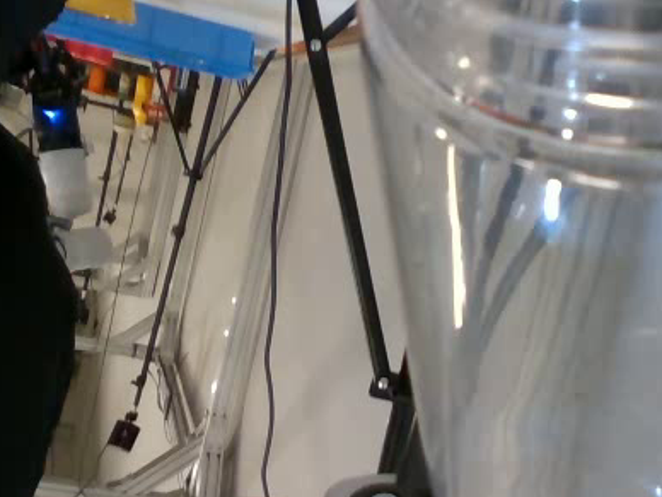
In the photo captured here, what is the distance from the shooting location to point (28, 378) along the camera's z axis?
78.1 centimetres

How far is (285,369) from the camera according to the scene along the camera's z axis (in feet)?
9.658

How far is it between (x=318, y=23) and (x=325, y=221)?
1.891 meters

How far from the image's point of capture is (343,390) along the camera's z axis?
94.27 inches

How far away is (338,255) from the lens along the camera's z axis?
8.404 feet

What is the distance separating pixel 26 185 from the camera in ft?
2.664

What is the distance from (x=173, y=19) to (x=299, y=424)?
3.904ft

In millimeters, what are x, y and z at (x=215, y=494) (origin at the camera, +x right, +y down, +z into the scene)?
(-393, 845, 3567)

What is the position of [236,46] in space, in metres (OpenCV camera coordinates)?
(-0.183, -0.393, 2.043)

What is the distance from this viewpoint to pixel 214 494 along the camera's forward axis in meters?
3.564

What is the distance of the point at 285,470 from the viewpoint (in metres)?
2.823

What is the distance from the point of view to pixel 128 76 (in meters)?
4.162

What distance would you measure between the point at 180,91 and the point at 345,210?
3287mm

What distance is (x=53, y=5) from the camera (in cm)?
80.2

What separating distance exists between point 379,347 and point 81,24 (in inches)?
50.95

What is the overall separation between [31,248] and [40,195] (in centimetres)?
5.1

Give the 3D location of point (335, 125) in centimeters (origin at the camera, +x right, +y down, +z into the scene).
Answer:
(0.4, -10.1, 84.6)
